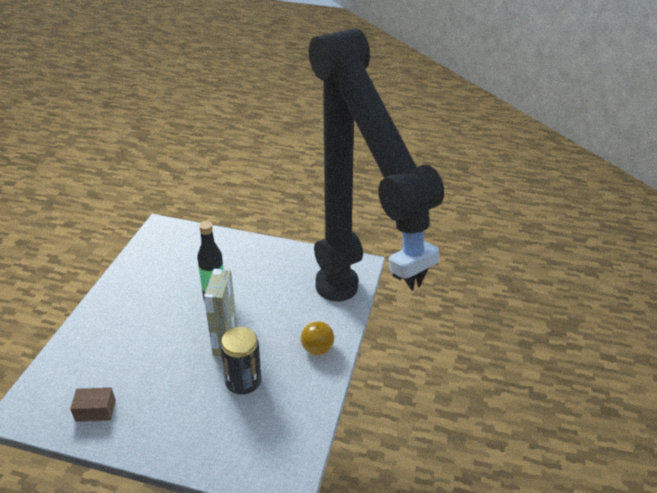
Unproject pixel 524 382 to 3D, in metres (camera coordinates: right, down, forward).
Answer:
(0.721, 0.501, 2.261)

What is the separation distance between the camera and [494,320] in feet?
8.20

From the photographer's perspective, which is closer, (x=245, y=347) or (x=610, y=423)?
(x=245, y=347)

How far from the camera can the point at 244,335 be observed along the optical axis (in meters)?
1.28

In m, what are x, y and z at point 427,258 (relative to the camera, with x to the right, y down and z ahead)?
(0.195, 0.023, 1.209)

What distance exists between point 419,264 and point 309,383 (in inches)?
14.94

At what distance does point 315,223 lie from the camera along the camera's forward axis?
2967 millimetres

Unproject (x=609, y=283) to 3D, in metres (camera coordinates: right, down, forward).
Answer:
(1.233, 0.160, 2.690)

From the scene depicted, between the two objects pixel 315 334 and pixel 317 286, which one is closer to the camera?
pixel 315 334

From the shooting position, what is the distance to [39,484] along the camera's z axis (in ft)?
6.26

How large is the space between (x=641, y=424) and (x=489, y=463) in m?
0.58

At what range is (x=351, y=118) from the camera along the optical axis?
1.29 m

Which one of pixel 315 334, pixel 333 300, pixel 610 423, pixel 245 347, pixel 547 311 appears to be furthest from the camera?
pixel 547 311

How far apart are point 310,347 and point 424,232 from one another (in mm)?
1655

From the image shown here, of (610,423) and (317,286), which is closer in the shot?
(317,286)

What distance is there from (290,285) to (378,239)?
4.378 ft

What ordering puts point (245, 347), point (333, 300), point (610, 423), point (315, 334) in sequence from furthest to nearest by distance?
point (610, 423) → point (333, 300) → point (315, 334) → point (245, 347)

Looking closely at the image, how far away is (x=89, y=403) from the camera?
1249mm

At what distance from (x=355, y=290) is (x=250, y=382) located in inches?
15.30

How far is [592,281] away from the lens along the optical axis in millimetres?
2695

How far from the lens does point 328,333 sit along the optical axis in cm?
138.5

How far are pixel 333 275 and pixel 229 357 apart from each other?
380 millimetres

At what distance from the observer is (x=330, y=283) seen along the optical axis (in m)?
1.55
